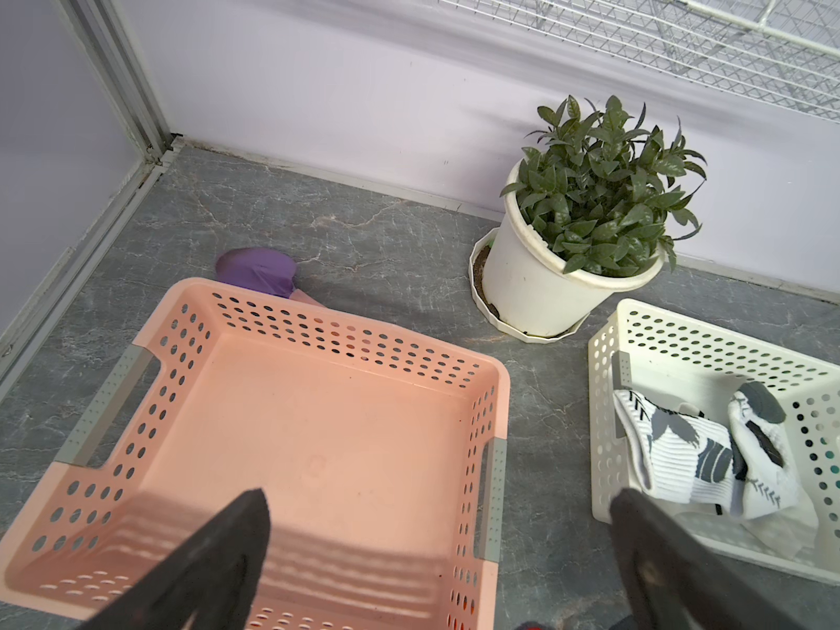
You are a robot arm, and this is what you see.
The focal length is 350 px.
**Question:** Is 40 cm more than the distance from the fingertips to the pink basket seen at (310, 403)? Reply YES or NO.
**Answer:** YES

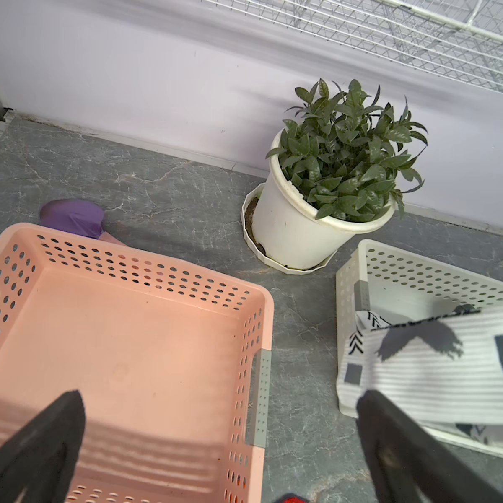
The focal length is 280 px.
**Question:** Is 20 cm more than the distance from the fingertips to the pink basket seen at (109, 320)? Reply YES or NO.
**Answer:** NO

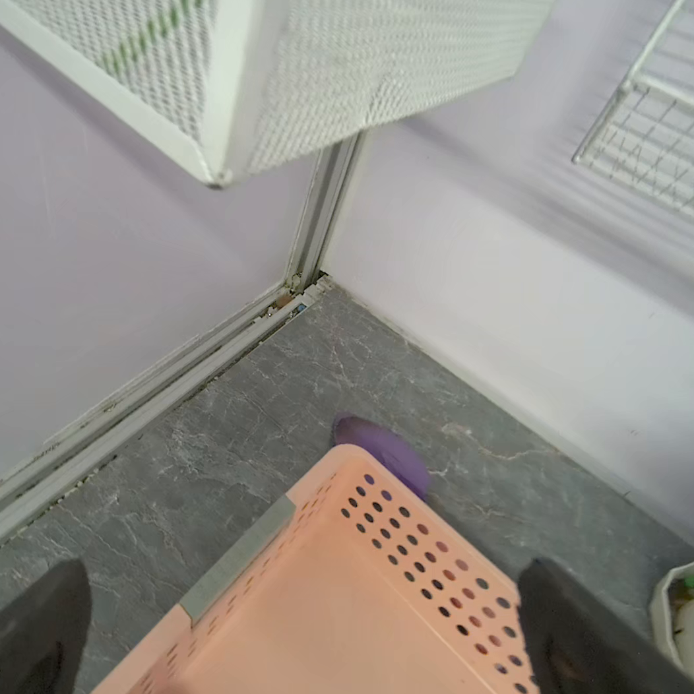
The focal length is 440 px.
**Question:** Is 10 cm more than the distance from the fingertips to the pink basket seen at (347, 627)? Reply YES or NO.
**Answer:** NO

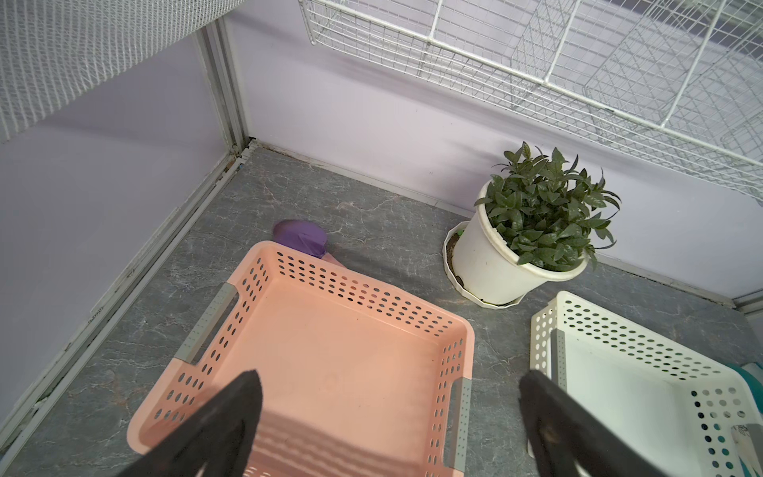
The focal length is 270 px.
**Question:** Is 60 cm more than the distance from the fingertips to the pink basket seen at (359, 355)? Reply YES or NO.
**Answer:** YES

